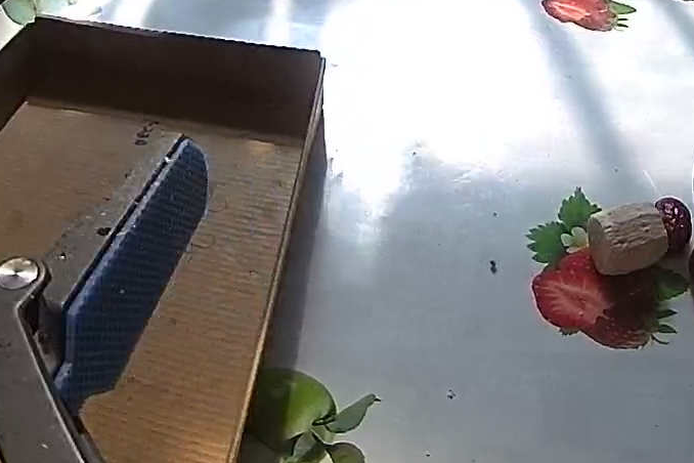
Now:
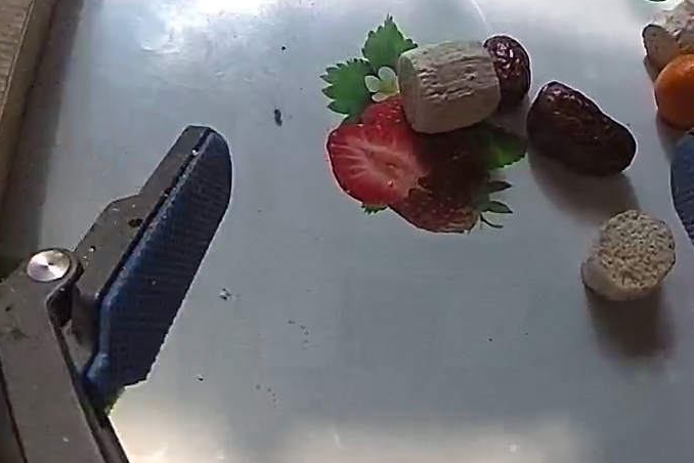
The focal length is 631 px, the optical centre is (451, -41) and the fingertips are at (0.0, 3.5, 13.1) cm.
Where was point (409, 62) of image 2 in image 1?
[597, 222]
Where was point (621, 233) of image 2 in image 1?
out of view
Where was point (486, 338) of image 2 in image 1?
[654, 425]
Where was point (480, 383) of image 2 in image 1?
[648, 458]
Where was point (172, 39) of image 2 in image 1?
[401, 208]
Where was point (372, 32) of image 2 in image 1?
[564, 200]
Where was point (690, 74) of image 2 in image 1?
out of view
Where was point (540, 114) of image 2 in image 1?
out of view
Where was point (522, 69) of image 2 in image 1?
[685, 222]
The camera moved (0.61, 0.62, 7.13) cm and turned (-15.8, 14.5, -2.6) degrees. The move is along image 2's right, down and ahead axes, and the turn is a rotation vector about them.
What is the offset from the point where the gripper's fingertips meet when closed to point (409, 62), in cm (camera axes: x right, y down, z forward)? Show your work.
Match in image 1: (597, 222)
Lens distortion: too large to triangulate
Estimated depth ≈ 21.9 cm
Right of the camera = (x − centre x) × depth ÷ focal length = (409 − 451) × 21.9 ÷ 631 = -1.5 cm
Down from the camera = (y − centre y) × depth ÷ focal length = (62 − (-41)) × 21.9 ÷ 631 = 3.6 cm
Offset = (right, down, depth) − fingertips = (-1.5, 3.6, 21.9) − (0.0, 3.5, 13.1) = (-1.5, 0.1, 8.8) cm
Would the fingertips close on that exact spot? no
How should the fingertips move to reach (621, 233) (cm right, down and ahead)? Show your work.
Match in image 1: out of view, so can't triangulate
Estimated depth ≈ 19.1 cm
Right of the camera ≈ 5.6 cm
Down from the camera ≈ 9.1 cm
Offset = (right, down, depth) − fingertips = (5.6, 9.1, 19.1) − (0.0, 3.5, 13.1) = (5.6, 5.6, 6.0) cm
Would the fingertips close on that exact spot? no
